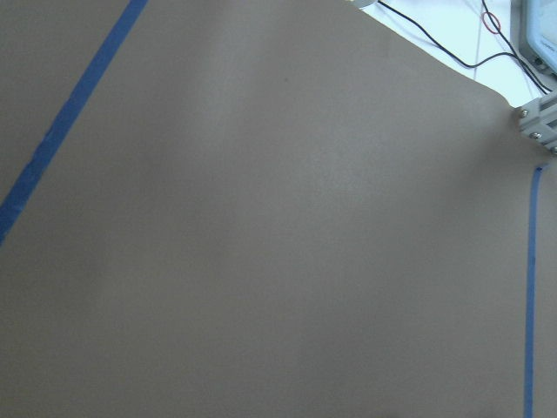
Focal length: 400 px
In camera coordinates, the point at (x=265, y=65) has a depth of 319 millimetres.
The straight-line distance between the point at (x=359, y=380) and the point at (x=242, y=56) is 252 millimetres.
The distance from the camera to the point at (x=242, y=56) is 313 millimetres.
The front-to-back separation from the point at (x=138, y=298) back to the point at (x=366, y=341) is 50 millimetres.
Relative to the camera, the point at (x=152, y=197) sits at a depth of 255 millimetres.
